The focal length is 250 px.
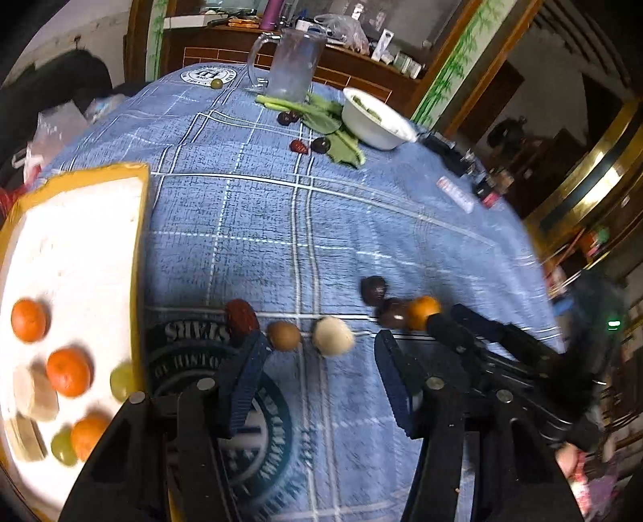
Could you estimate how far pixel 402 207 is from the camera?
302 mm

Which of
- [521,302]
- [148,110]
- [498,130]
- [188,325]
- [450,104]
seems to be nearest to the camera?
[188,325]

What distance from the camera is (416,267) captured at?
25.9 cm

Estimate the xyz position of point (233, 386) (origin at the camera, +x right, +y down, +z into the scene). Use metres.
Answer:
(-0.031, 0.041, 0.076)

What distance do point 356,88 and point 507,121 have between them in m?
2.79

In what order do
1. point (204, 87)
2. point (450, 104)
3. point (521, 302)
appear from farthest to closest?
point (450, 104), point (204, 87), point (521, 302)

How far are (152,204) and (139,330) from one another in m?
0.13

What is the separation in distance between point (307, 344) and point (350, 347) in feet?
0.10

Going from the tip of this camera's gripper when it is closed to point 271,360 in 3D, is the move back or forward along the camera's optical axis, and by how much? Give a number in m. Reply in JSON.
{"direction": "forward", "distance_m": 0.032}

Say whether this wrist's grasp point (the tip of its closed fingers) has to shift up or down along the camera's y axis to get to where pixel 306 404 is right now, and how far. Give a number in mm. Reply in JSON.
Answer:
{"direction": "down", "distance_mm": 58}

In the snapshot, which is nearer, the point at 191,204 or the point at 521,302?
the point at 191,204

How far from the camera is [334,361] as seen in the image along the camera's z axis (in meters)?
0.18

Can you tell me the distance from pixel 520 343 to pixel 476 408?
0.519 feet

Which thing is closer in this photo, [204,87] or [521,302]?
[521,302]

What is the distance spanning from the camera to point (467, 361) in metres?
0.13

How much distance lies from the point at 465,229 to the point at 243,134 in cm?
35.7

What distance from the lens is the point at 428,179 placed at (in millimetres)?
387

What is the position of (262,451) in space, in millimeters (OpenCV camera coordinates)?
(-38, 119, 126)

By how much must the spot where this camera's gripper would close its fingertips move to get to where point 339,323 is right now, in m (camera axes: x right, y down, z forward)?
(0.014, 0.004, 0.046)

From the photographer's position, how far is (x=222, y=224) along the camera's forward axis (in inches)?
8.11

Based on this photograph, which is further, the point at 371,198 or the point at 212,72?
the point at 212,72

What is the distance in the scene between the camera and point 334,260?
0.22 meters

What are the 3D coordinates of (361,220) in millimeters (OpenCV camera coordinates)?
(45, -54, 263)

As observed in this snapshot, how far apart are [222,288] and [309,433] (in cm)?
12.3

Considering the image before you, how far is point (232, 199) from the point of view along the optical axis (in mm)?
223

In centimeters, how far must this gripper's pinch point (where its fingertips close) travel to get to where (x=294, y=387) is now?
5.7

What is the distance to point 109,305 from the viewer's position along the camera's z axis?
0.441ft
